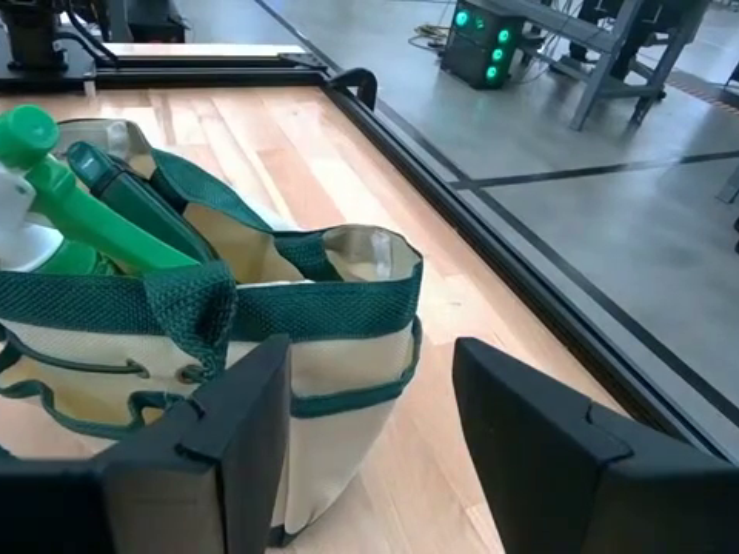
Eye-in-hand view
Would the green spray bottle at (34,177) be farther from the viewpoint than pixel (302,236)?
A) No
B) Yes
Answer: A
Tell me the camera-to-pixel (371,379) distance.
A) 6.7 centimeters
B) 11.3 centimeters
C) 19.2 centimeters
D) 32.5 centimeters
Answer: C
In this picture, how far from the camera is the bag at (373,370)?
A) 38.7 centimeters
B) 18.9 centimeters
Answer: B
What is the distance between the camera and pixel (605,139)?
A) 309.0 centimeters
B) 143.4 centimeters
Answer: A
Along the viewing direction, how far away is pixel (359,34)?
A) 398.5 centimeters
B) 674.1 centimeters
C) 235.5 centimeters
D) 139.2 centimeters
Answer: A
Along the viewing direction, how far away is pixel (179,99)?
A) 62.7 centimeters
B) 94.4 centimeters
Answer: A
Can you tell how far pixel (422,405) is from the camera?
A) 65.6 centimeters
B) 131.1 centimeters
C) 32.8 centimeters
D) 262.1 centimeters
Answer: C
